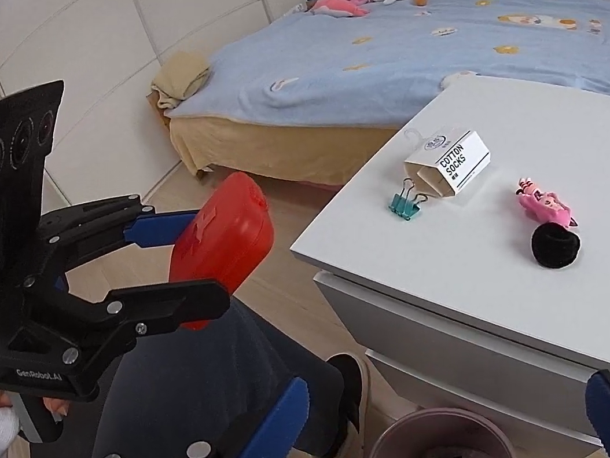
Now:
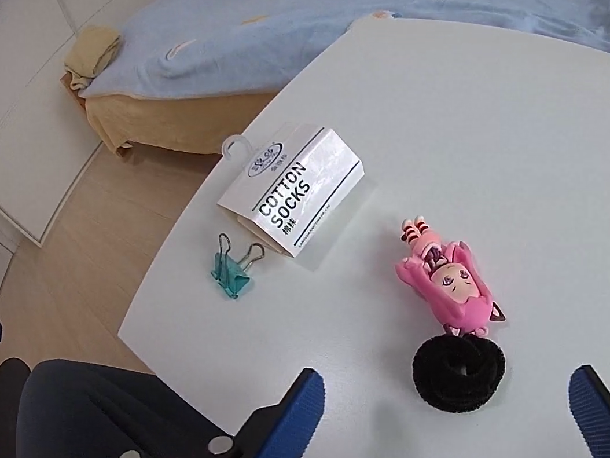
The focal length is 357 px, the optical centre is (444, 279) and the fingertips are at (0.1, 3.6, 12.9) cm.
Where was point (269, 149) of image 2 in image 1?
[436, 138]
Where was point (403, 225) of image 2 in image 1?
[519, 182]
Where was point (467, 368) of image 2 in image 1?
[561, 238]
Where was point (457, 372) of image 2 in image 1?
[555, 240]
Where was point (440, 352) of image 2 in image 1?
[545, 231]
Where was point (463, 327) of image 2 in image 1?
[557, 222]
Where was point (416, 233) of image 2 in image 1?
[526, 185]
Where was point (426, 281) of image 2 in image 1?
[536, 202]
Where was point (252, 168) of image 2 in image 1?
[427, 146]
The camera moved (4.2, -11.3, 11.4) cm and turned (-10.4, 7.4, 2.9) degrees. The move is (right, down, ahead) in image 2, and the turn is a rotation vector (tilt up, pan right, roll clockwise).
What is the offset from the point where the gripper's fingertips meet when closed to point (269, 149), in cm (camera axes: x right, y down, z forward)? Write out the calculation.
Match in image 1: (436, 138)
Lens distortion: too large to triangulate
Depth ≈ 16.9 cm
Right of the camera ≈ -9.5 cm
Down from the camera ≈ -7.1 cm
Offset = (right, down, depth) - fingertips = (-9.5, -7.1, 16.9) - (0.1, 3.6, 12.9) = (-9.6, -10.7, 4.0) cm
Between the fingers? no
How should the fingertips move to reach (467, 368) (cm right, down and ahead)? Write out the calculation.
Match in image 1: (561, 238)
Lens distortion: small
Corrected for the turn = (561, 238) rotated by (10.4, -7.4, -2.9) degrees = (511, 168)
Parallax in y = 168 - 368 = -200 px
Pixels from centre = 168 - 279 = -111 px
Depth = (focal length × move down - pixels from centre × move ahead) / parallax = (357 × (-11.3) - (-111) × 11.4) / (-200) = (-4034.1 - (-1265.4)) / (-200) = -2768.7 / (-200) = 13.8 cm
Right of the camera = (x - centre x) × depth / focal length = (467 - 444) × 13.8 / 357 = 0.9 cm
Down from the camera = (y - centre y) × depth / focal length = (368 - 279) × 13.8 / 357 = 3.4 cm
Offset = (right, down, depth) - fingertips = (0.9, 3.4, 13.8) - (0.1, 3.6, 12.9) = (0.8, -0.2, 0.9) cm
Between the fingers? maybe
